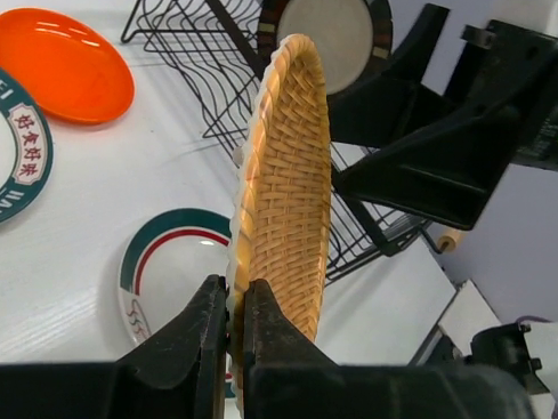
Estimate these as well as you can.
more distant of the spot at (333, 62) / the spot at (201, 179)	The spot at (333, 62)
